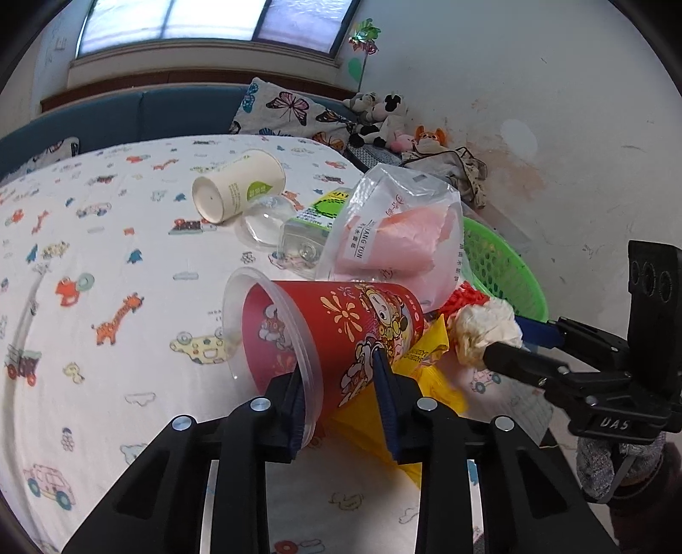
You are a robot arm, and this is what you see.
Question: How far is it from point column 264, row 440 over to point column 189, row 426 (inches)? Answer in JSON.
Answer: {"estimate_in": 1.0}

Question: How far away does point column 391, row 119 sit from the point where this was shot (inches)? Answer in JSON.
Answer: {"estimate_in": 44.8}

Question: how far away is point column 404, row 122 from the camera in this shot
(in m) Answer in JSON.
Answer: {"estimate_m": 1.175}

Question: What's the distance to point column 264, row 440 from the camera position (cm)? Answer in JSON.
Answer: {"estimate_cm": 6.5}

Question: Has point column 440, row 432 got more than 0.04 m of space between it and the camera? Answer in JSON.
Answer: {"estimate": true}

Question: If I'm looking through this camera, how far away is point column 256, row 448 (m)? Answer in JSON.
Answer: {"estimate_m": 0.060}

